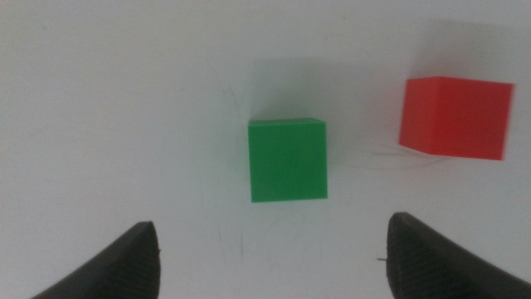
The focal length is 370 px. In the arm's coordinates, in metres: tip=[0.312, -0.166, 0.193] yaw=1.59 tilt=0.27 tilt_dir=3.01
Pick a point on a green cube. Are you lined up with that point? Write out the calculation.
Green cube: at (286, 140)
Spot straight below the gripper: (266, 176)
Gap right in the image ≈ 0.013 m
Gap up in the image ≈ 0.022 m
Image right, in the arm's axes = (cos(yaw), sin(yaw)) = (cos(1.59), sin(1.59)) = (-0.019, 1.000)
Image up, in the arm's axes = (-sin(yaw), cos(yaw)) = (-1.000, -0.019)
Move = gap right * image right + gap up * image up = 0.013 * (-0.019, 1.000) + 0.022 * (-1.000, -0.019) = (-0.022, 0.013) m
New position = tip + move = (0.312, -0.166) + (-0.022, 0.013) = (0.290, -0.153) m
Length of the move = sqrt((-0.022)^2 + 0.013^2) = 0.026 m
Lined up (within 0.02 m)? 0.026 >= 0.02, so no
